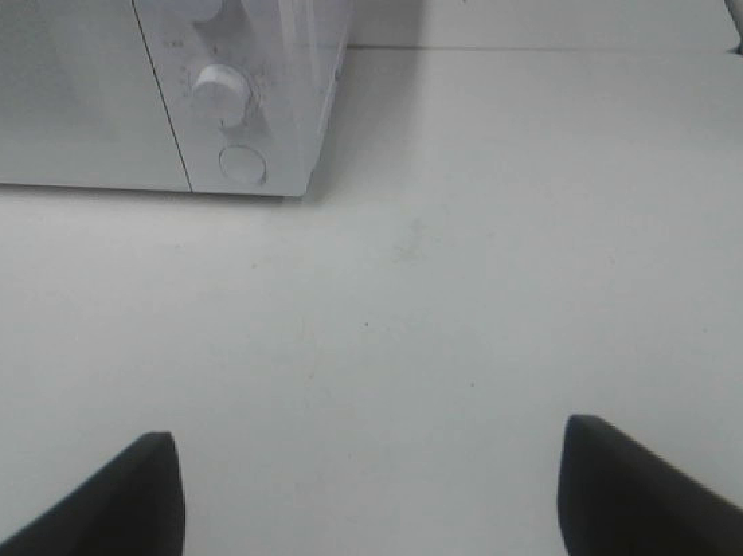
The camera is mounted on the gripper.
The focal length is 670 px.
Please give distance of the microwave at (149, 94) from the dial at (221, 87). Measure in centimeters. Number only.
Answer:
6.4
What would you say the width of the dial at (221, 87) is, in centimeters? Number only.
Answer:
3.8
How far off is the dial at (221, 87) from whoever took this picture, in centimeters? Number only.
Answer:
43.8
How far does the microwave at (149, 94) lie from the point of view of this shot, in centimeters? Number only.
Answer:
47.0
